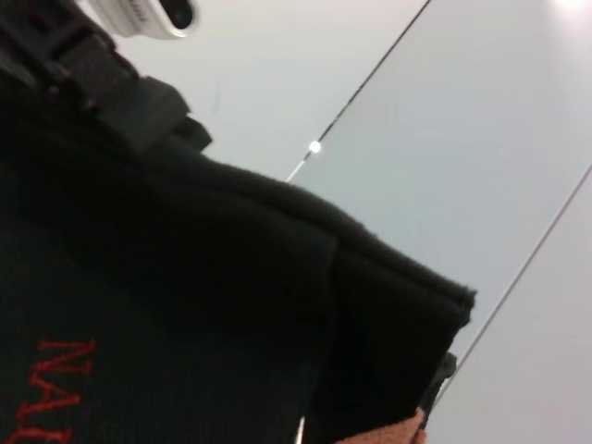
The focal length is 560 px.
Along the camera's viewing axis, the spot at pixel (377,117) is 815mm out.
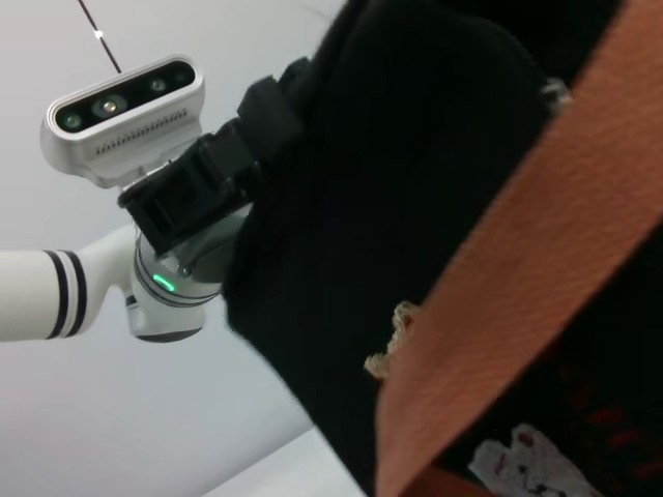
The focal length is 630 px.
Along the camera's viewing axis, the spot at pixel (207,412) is 745mm out.
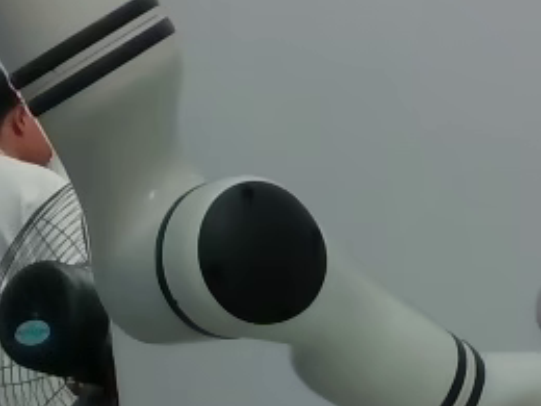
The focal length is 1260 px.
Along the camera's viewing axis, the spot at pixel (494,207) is 849mm out.
